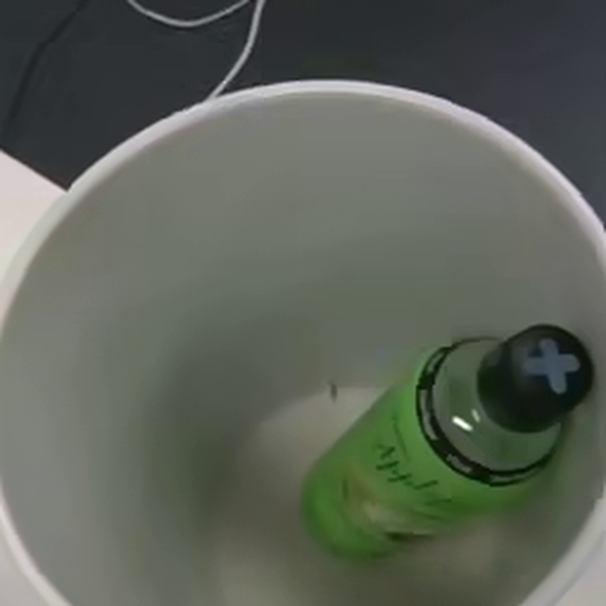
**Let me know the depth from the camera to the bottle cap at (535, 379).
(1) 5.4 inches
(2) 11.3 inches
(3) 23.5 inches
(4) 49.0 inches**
(2) 11.3 inches

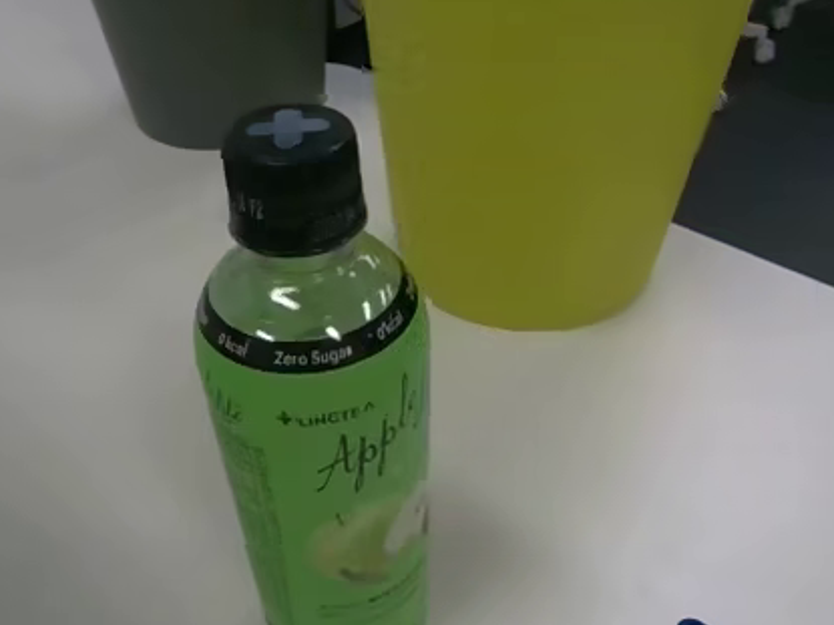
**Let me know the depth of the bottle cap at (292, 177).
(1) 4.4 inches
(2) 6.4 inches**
(2) 6.4 inches

